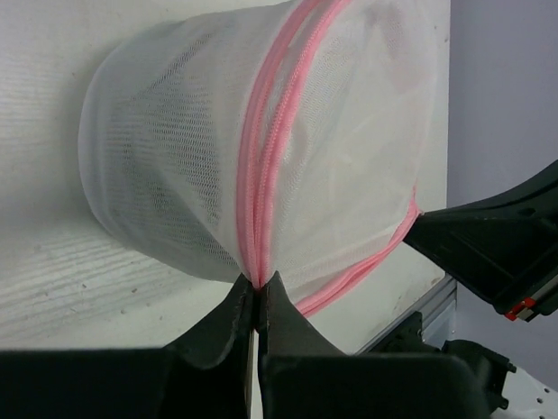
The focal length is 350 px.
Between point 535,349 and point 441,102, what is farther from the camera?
point 535,349

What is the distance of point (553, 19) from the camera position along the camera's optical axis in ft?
1.84

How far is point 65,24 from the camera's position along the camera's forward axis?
20.3 centimetres

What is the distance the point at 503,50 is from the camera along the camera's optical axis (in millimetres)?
613

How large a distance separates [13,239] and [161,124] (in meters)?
0.12

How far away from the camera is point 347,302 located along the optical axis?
0.44m

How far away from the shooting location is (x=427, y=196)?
1.973ft

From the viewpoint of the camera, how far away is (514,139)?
626 millimetres

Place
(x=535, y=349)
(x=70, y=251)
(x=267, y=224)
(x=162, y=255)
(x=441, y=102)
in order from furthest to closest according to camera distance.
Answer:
(x=535, y=349) → (x=441, y=102) → (x=70, y=251) → (x=162, y=255) → (x=267, y=224)

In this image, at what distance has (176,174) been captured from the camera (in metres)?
0.15

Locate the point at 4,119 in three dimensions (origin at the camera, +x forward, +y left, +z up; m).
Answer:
(0.186, 0.145, 0.047)

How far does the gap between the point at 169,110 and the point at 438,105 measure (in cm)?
57.8

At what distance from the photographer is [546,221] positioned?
0.682 ft

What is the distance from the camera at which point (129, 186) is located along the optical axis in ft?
0.58

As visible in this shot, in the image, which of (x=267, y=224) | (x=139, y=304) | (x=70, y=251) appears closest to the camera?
(x=267, y=224)

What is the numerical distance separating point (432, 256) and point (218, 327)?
20.4cm

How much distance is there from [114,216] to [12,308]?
75 mm

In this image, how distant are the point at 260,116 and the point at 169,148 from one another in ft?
0.16

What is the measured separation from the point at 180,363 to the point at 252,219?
8.7 cm

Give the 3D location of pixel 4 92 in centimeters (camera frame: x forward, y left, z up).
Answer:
(18.6, 14.4, 6.1)

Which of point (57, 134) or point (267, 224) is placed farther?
point (57, 134)

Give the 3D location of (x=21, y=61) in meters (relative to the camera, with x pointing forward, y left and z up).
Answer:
(0.190, 0.138, 0.079)

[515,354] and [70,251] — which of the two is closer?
[70,251]
